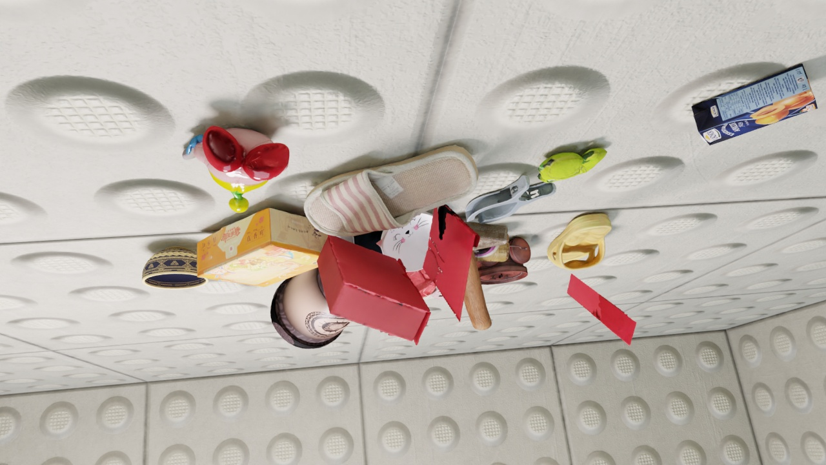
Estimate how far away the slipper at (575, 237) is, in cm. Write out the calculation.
Edge pixels: (548, 247), (605, 246)
Physical size parallel to the image plane ≈ 12.0 cm
Size in pixels = √((605 - 548)² + (247 - 246)²) = 57 px
Focal length ≈ 590 px
Distance = focal length · physical size / size in pixels = 590 · 12.0 / 57 = 124.2 cm
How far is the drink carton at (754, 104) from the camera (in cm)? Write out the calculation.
Edge pixels: (696, 126), (810, 85)
Physical size parallel to the image plane ≈ 15.3 cm
Size in pixels = √((810 - 696)² + (126 - 85)²) = 121 px
Distance = focal length · physical size / size in pixels = 590 · 15.3 / 121 = 74.6 cm
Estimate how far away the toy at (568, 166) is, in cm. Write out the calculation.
Edge pixels: (538, 170), (605, 155)
Physical size parallel to the image plane ≈ 10.2 cm
Size in pixels = √((605 - 538)² + (170 - 155)²) = 69 px
Distance = focal length · physical size / size in pixels = 590 · 10.2 / 69 = 87.2 cm
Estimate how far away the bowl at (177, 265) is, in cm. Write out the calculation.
Edge pixels: (142, 279), (205, 279)
Physical size parallel to the image plane ≈ 11.5 cm
Size in pixels = 205 - 142 = 63 px
Distance = focal length · physical size / size in pixels = 590 · 11.5 / 63 = 107.7 cm
